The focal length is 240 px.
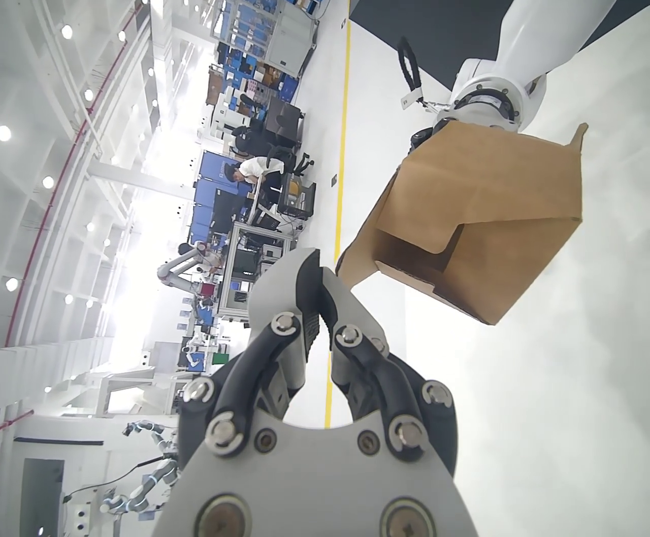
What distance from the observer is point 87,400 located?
6710mm

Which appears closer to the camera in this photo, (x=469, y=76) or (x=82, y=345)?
(x=469, y=76)

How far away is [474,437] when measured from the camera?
17.10 inches

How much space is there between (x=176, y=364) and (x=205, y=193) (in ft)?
17.56

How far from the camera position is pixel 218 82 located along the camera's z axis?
263.97 inches

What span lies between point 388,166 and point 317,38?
4791mm

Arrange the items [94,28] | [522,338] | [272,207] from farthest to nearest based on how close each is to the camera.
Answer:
[94,28] → [272,207] → [522,338]

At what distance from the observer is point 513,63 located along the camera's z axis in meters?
0.23

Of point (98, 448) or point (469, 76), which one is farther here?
point (98, 448)

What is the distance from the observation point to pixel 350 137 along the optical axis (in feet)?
8.57

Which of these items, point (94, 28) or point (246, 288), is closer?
point (246, 288)

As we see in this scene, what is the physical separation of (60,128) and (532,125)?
934.0cm

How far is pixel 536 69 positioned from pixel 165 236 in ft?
28.73

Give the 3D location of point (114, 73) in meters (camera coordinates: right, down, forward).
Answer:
(-5.747, -5.593, 6.251)

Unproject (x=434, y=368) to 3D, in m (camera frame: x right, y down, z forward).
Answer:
(0.267, 0.220, 0.541)

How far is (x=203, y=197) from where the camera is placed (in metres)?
7.20

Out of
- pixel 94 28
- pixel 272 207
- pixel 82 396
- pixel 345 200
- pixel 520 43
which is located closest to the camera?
pixel 520 43

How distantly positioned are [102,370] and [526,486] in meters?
10.00

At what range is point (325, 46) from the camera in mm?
4089

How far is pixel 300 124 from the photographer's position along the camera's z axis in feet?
14.84

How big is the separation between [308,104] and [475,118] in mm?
5059

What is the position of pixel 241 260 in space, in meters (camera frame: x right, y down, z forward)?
(-1.145, -0.176, 3.698)

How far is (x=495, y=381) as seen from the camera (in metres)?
0.42
